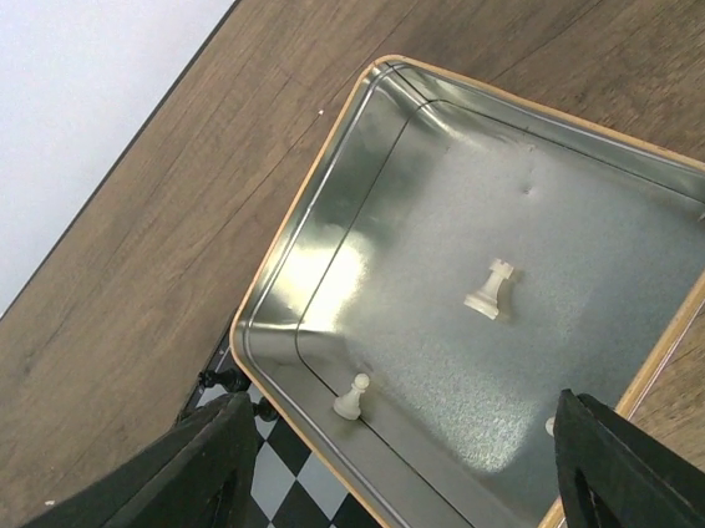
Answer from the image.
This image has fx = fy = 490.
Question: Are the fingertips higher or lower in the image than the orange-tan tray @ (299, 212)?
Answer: Lower

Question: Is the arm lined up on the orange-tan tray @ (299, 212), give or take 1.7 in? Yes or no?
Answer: No

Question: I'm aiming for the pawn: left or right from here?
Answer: left

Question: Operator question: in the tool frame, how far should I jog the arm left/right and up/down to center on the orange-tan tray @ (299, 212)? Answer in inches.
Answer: left: 2.2 / down: 0.9

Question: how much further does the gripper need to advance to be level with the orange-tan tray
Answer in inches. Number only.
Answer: 6.9

